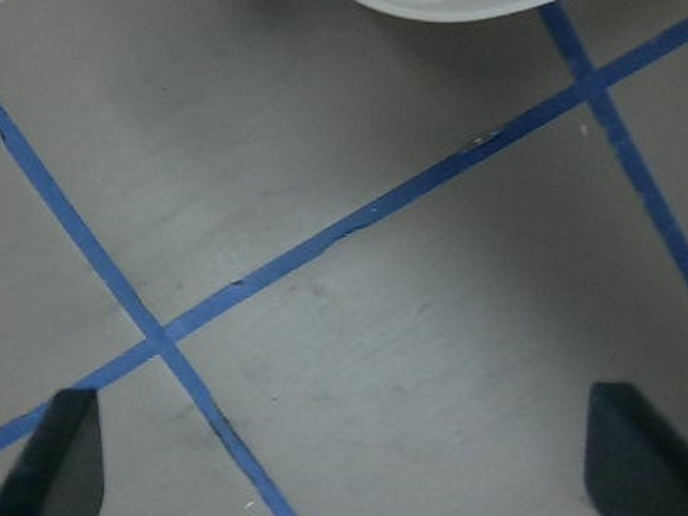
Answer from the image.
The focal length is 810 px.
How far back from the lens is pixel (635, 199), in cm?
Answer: About 38.8cm.
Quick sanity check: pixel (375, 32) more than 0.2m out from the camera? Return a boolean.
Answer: True
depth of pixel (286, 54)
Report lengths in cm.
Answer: It's roughly 35.9cm from the lens.
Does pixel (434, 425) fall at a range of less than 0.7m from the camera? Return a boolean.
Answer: True
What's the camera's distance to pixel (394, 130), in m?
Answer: It's about 0.373m away.
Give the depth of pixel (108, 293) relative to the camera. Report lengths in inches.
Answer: Estimated at 15.4in.
